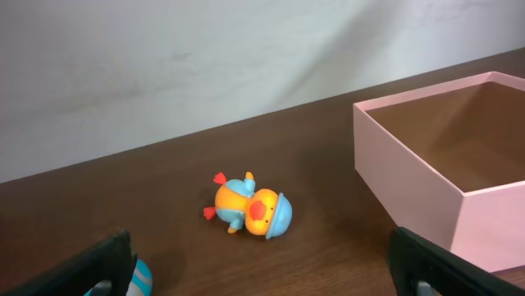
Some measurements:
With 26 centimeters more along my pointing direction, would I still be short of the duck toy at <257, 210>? nope
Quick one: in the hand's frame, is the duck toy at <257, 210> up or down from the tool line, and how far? down 11.6 centimeters
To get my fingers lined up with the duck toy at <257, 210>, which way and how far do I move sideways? left 0.6 centimeters
